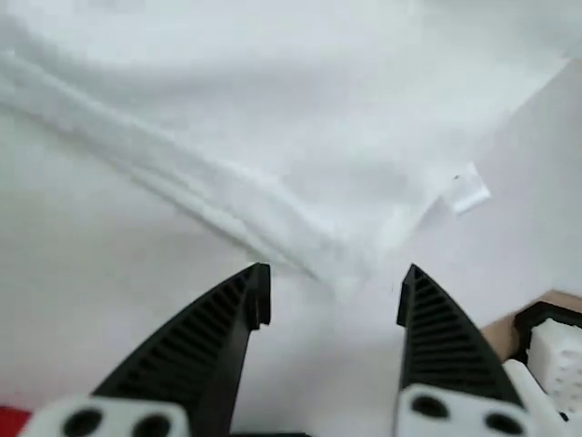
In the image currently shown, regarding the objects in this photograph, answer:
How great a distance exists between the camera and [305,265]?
17.2 centimetres

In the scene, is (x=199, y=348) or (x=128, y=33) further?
(x=128, y=33)

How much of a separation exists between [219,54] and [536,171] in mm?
125

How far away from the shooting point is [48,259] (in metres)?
0.16

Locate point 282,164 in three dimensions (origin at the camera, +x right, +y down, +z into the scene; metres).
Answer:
(-0.003, -0.020, 0.150)

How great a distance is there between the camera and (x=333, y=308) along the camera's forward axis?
18.3 cm

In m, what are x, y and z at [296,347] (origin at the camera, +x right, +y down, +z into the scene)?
(0.003, 0.060, 0.192)

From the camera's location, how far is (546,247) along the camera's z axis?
0.17 meters

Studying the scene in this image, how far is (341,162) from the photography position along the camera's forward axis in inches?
5.96

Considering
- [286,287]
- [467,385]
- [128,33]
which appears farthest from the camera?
[286,287]

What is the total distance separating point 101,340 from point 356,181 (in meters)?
0.13

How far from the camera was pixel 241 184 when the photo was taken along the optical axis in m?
0.15

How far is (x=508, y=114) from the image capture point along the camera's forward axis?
14.7 centimetres

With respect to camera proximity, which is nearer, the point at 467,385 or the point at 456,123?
the point at 467,385

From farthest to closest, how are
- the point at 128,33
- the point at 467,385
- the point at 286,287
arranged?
1. the point at 286,287
2. the point at 128,33
3. the point at 467,385

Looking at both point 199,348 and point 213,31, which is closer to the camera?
point 199,348

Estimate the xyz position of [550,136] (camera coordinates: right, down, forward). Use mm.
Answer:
(96, -31, 152)

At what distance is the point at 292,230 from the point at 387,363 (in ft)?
0.29

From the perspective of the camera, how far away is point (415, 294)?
11.1 cm

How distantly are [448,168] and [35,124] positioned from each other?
14.6 cm

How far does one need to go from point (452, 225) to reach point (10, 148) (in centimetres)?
16.6

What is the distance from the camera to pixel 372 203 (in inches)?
6.30

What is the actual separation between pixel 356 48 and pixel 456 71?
35 millimetres
